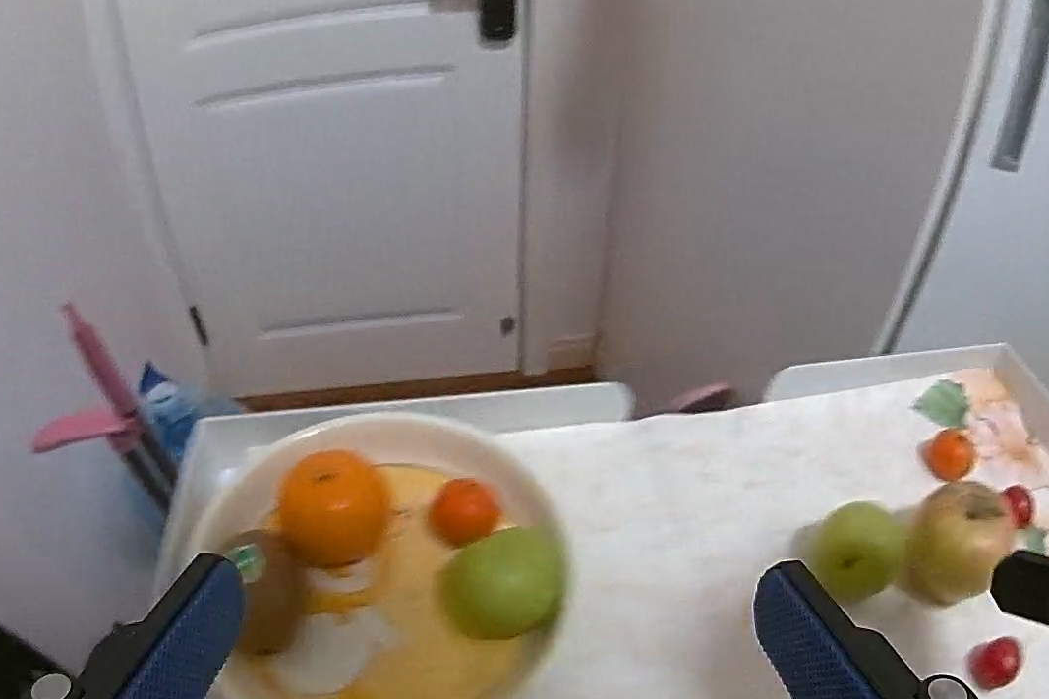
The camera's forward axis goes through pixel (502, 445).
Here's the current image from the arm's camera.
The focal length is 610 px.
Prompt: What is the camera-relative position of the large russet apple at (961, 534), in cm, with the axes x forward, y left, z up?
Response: [25.5, -25.0, -7.9]

